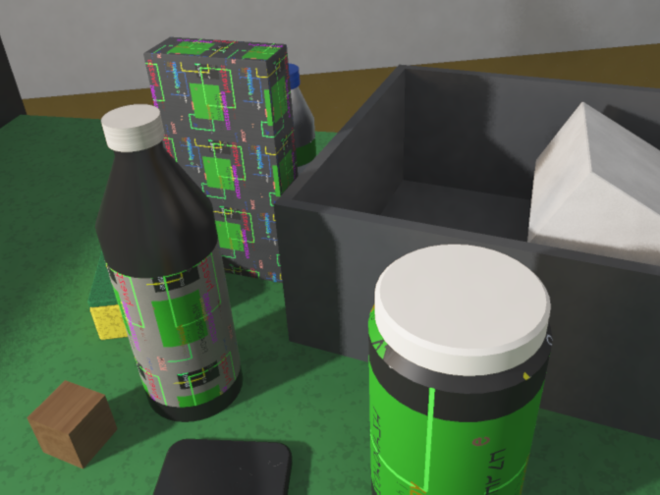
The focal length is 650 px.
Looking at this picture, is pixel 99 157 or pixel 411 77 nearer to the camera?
pixel 411 77

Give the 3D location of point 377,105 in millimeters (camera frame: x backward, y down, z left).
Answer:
(-545, -119, -40)

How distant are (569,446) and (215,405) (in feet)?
0.73

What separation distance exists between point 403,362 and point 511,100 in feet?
1.22

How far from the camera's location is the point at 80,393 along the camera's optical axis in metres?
0.41

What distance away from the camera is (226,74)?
44.6 centimetres

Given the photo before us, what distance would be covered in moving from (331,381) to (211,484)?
0.11m

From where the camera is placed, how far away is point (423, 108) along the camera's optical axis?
0.61 metres

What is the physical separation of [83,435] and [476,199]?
406 mm

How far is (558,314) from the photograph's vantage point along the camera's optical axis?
378 millimetres

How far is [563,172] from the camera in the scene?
442mm

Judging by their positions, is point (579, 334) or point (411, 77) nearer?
point (579, 334)

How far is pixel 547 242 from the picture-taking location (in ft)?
1.34

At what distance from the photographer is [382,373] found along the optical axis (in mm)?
289

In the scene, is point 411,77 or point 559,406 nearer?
point 559,406

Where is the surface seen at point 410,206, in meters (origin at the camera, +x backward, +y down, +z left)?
(-0.625, -0.039, -0.077)

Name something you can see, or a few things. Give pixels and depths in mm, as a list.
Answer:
- jar [456,372]: 265 mm
- cube [73,423]: 388 mm
- box [231,137]: 475 mm

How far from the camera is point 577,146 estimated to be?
0.45m
